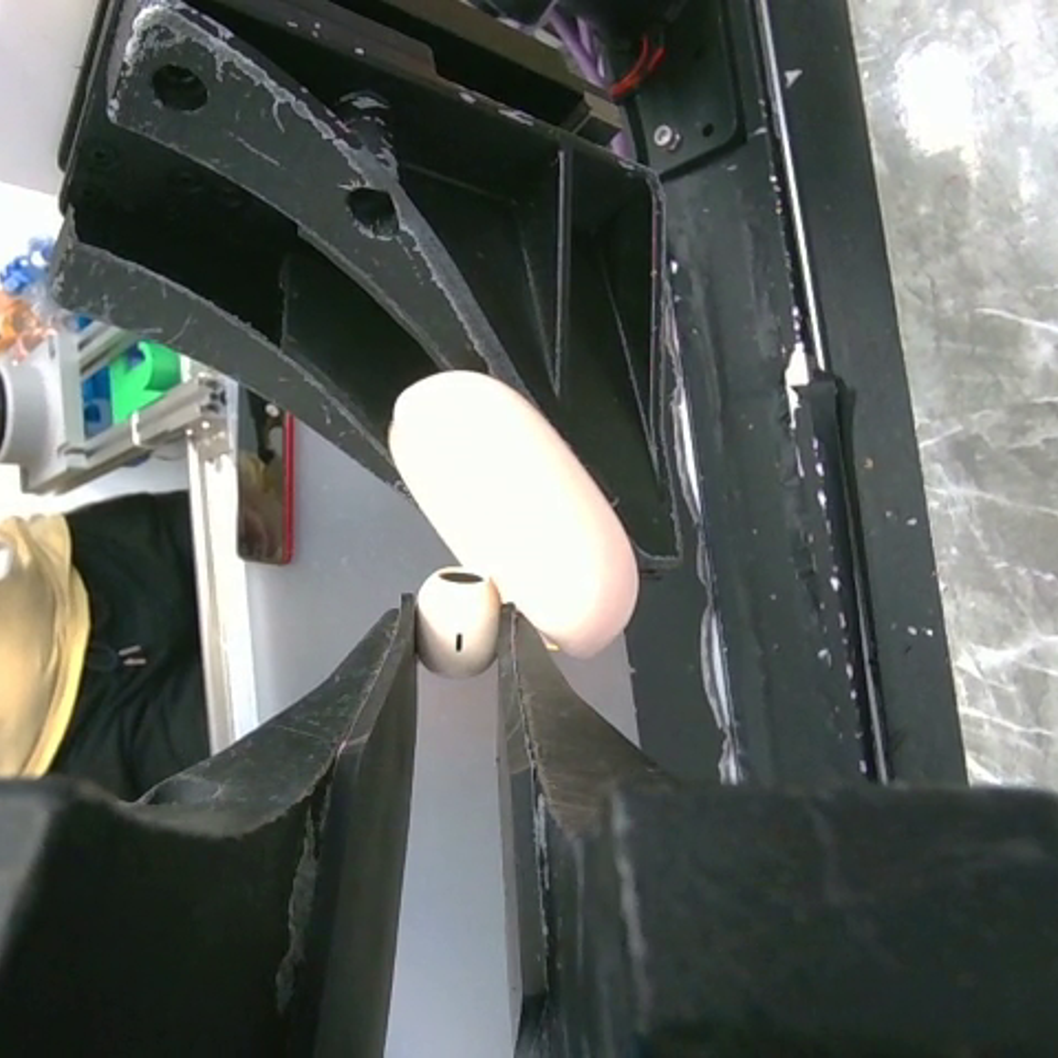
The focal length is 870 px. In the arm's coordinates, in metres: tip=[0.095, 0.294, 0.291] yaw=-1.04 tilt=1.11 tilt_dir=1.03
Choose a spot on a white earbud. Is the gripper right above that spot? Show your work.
White earbud: at (459, 605)
Where the gripper would land: (957, 583)
Error right in the picture ≈ 0.008 m (measured in the arm's xy plane; from this camera angle, the point appears left of the landing spot)
Error up in the picture ≈ 0.004 m
Picture right, in the arm's axes = (cos(yaw), sin(yaw)) = (cos(-1.04), sin(-1.04)) = (0.506, -0.862)
Picture up, in the arm's axes = (-sin(yaw), cos(yaw)) = (0.862, 0.506)
Move = error right · picture right + error up · picture up = 0.008 · (0.506, -0.862) + 0.004 · (0.862, 0.506) = (0.007, -0.005) m
Target = tip + move = (0.095, 0.294) + (0.007, -0.005) = (0.102, 0.289) m
Length of the move = √(0.007² + (-0.005)²) = 0.009 m
Lined up (within 0.02 m)? 0.009 < 0.02, so yes
